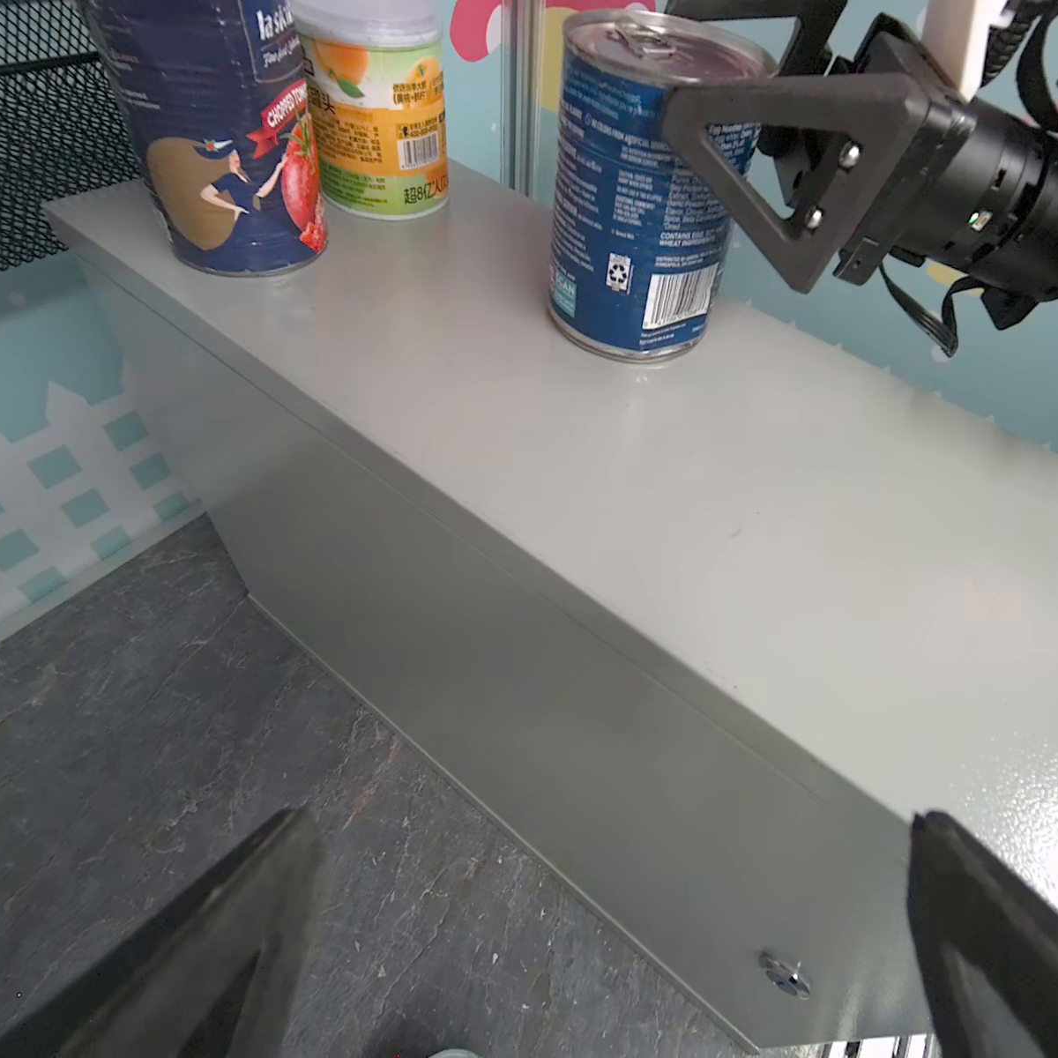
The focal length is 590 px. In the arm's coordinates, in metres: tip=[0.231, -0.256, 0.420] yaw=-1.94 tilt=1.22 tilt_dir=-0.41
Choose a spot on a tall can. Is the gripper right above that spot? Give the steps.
Tall can: pixel (201, 60)
Where the gripper would land: (571, 934)
Error right in the image ≈ -0.157 m
Error up in the image ≈ 0.246 m
Image right, in the arm's axes = (cos(yaw), sin(yaw)) = (cos(-1.94), sin(-1.94)) = (-0.361, -0.933)
Image up, in the arm's axes = (-sin(yaw), cos(yaw)) = (0.933, -0.361)
Move = error right × image right + error up × image up = -0.157 × (-0.361, -0.933) + 0.246 × (0.933, -0.361) = (0.286, 0.058) m
Target = tip + move = (0.231, -0.256) + (0.286, 0.058) = (0.517, -0.198) m
Distance to move = √(0.286² + 0.058²) = 0.292 m
Lined up (within 0.02 m)? 0.292 ≥ 0.02, so no
